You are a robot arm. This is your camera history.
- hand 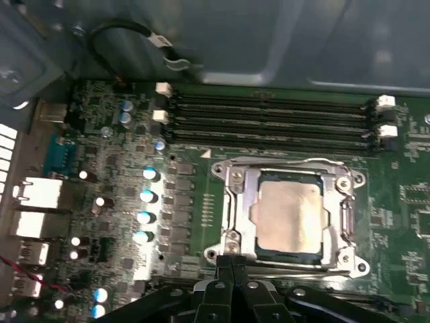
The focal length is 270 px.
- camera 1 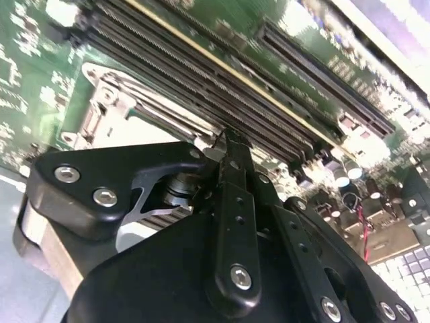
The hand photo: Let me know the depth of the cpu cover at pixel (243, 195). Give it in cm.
17.3
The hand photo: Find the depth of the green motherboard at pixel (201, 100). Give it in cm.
18.9
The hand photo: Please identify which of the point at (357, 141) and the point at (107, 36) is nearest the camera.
point at (107, 36)
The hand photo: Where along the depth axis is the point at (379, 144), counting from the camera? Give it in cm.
17.1
